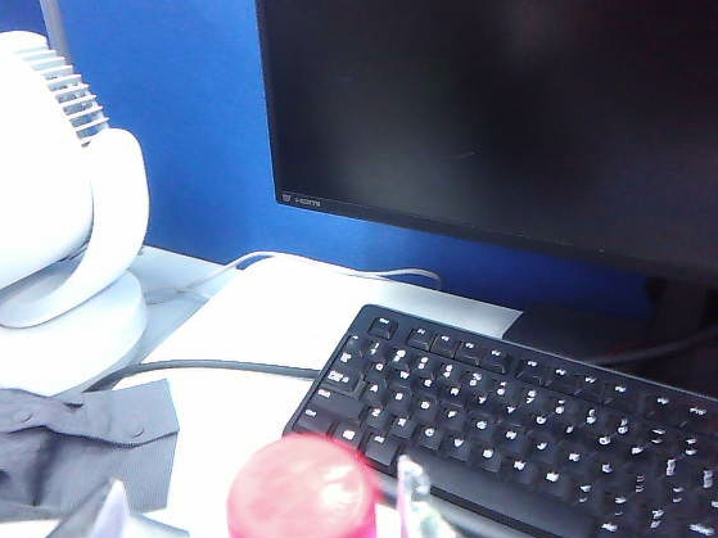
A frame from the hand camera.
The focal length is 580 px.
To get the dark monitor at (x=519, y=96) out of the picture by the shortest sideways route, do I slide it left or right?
Right
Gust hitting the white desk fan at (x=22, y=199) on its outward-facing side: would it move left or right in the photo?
Right
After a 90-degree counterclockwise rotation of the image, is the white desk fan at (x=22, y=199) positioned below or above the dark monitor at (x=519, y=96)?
Below
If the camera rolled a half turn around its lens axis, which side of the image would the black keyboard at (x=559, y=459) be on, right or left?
Left
